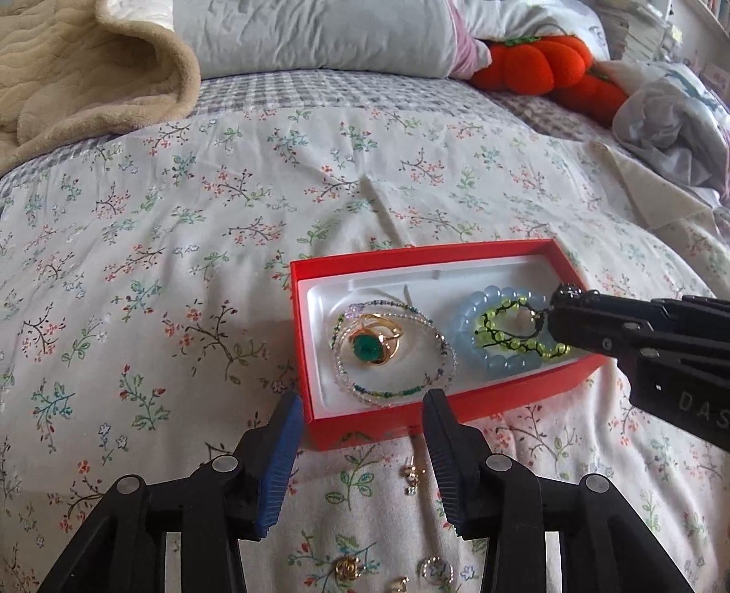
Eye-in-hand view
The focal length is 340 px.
Query: Need depth of the floral bedspread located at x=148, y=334 from the camera.
A) 20.0 cm
B) 8.8 cm
C) 13.3 cm
Result: A
Query: Looking at the picture, what's the actual width of the green stone located at x=366, y=346?
Result: 1.5 cm
Query: So which is further, the green stone located at x=366, y=346 or the orange plush pumpkin located at x=528, y=65?
A) the green stone
B) the orange plush pumpkin
Result: B
Query: Camera distance of the red box?
A) 31.1 cm
B) 137.8 cm
C) 14.7 cm
D) 65.4 cm
Result: C
